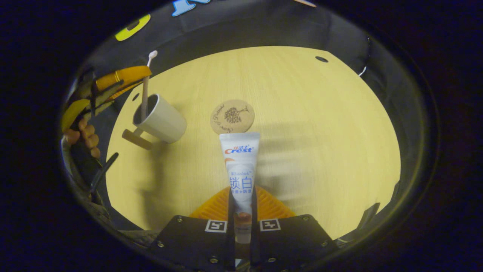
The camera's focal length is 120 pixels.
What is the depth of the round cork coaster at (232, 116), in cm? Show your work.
Physical span ≈ 9.4 cm
Opposite edges: (210, 117), (254, 115)
Apparent span = √((254 - 210)² + (117 - 115)²) = 44 px
Distance = focal length · physical span / apparent span = 120 · 9.4 / 44 = 25.6 cm
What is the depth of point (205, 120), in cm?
25.9
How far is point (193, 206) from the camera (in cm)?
18.6
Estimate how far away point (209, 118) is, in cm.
25.9
